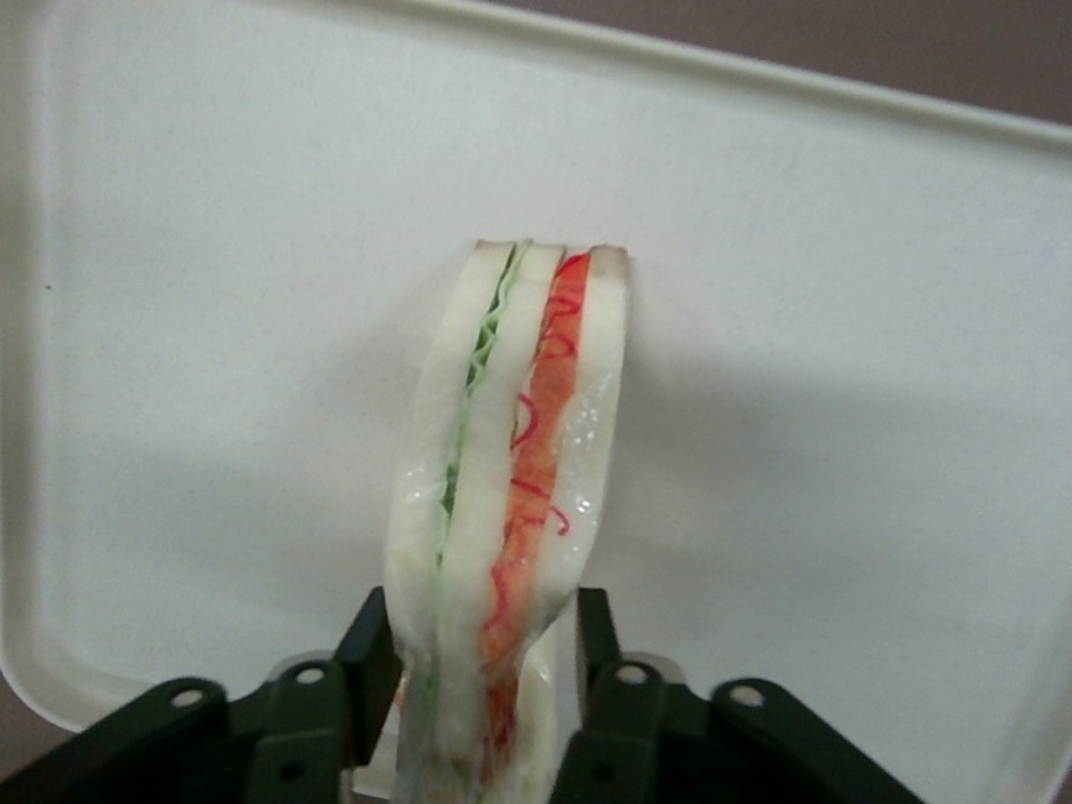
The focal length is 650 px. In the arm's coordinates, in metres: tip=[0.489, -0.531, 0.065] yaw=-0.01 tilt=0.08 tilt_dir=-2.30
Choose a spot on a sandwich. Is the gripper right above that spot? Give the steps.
Sandwich: at (503, 520)
Spot straight below the gripper: (492, 618)
Offset right in the image ≈ 0.006 m
Offset up in the image ≈ 0.035 m
Image right, in the arm's axes = (cos(yaw), sin(yaw)) = (cos(-0.01), sin(-0.01)) = (1.000, -0.010)
Image up, in the arm's axes = (-sin(yaw), cos(yaw)) = (0.010, 1.000)
Move = offset right × image right + offset up × image up = 0.006 × (1.000, -0.010) + 0.035 × (0.010, 1.000) = (0.006, 0.035) m
Goal = tip + move = (0.489, -0.531) + (0.006, 0.035) = (0.495, -0.496) m
Length of the move = √(0.006² + 0.035²) = 0.036 m
Lined up (within 0.02 m)? 0.036 ≥ 0.02, so no
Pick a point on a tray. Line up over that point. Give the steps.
Tray: at (871, 335)
Spot straight below the gripper: (492, 618)
Offset right in the image ≈ 0.113 m
Offset up in the image ≈ 0.065 m
Image right, in the arm's axes = (cos(yaw), sin(yaw)) = (cos(-0.01), sin(-0.01)) = (1.000, -0.010)
Image up, in the arm's axes = (-sin(yaw), cos(yaw)) = (0.010, 1.000)
Move = offset right × image right + offset up × image up = 0.113 × (1.000, -0.010) + 0.065 × (0.010, 1.000) = (0.114, 0.064) m
Goal = tip + move = (0.489, -0.531) + (0.114, 0.064) = (0.603, -0.467) m
Length of the move = √(0.114² + 0.064²) = 0.131 m
Lined up before moving (within 0.02 m)? 0.131 ≥ 0.02, so no
